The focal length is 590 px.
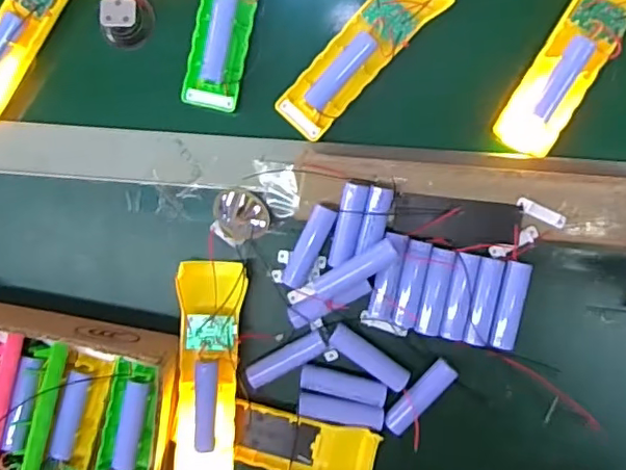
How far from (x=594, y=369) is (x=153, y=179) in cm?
36.9

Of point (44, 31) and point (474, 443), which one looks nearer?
point (44, 31)

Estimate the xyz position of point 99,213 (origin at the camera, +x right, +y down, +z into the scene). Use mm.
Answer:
(-174, -18, 466)

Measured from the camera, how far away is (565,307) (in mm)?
466

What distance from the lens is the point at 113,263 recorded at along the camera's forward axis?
0.472 metres

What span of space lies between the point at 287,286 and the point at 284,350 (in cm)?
5.2

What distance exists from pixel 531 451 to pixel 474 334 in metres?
0.107

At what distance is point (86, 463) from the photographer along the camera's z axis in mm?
451

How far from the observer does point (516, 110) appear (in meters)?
0.449

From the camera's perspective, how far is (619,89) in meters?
0.439

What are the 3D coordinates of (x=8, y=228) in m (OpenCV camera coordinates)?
(-0.258, -0.007, 0.484)

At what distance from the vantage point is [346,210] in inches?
17.44

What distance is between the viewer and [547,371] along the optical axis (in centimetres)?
47.1

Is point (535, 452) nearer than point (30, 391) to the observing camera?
No

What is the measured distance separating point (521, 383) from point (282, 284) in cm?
19.8

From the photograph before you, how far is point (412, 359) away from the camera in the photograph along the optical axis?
18.33 inches

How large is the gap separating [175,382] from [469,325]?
0.728 feet

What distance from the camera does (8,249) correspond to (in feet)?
1.602

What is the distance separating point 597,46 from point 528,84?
0.052 metres

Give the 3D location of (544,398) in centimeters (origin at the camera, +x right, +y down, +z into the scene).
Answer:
(17.4, 12.3, 47.4)

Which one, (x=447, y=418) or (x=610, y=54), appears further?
(x=447, y=418)
